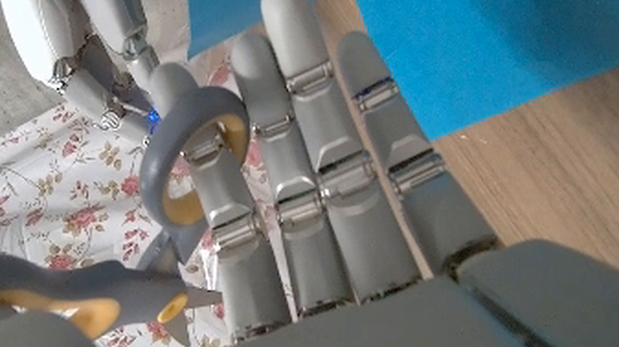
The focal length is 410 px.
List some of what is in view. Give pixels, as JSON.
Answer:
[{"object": "grey scissor handles", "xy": [22, 278]}]

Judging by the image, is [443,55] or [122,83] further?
[122,83]

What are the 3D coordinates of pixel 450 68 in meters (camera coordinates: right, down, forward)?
(0.084, -0.057, 0.266)

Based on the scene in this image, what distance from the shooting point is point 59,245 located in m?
0.802

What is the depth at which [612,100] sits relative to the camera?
0.181 meters

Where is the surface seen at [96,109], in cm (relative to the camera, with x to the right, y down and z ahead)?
(-15.6, -4.3, 28.6)

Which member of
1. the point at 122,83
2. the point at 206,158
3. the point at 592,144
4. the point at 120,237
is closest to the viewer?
the point at 206,158

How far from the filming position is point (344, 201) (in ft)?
0.352

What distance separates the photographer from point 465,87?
0.848 feet

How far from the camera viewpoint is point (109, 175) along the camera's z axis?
908 mm

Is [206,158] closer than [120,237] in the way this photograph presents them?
Yes

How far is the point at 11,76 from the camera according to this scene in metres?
0.983

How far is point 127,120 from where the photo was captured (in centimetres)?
29.8

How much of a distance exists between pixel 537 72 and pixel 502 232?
0.105 m

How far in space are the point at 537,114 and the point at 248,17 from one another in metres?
0.183

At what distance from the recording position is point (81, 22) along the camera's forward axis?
27.8cm

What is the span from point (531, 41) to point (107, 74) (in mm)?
271

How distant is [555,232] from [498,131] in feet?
0.190
